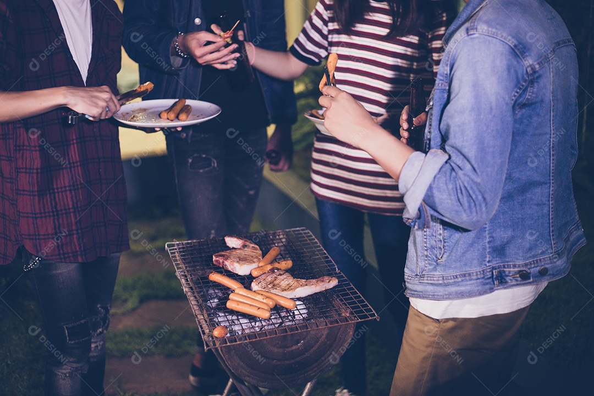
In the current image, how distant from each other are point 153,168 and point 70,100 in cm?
393

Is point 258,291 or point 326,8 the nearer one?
point 258,291

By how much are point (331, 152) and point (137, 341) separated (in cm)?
211

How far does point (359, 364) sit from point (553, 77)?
2.01m

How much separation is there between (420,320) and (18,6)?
1.93 m

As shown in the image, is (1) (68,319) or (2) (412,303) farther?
(1) (68,319)

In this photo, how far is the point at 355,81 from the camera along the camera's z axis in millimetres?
2641

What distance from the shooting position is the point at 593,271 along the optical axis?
3.88 metres

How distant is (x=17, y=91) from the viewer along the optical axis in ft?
7.36

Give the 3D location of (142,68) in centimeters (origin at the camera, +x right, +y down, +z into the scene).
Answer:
(-85, -72, 310)

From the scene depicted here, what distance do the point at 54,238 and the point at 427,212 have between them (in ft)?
5.20

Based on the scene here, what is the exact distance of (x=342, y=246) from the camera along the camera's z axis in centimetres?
284

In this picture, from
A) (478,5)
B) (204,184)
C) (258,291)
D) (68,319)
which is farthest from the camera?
(204,184)

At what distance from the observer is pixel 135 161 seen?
6.02m

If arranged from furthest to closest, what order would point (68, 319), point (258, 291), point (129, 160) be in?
1. point (129, 160)
2. point (68, 319)
3. point (258, 291)

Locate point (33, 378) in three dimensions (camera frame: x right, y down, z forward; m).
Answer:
(-1.64, 1.13, 3.50)

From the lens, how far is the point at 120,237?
266 centimetres

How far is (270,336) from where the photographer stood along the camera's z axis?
1.83 m

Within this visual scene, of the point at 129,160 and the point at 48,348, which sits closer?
the point at 48,348

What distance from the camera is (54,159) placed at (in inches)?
93.1

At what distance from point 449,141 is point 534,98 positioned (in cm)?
27

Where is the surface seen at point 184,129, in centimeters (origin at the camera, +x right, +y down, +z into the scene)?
(-59, -36, 295)

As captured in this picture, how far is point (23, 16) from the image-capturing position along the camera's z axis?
223 centimetres
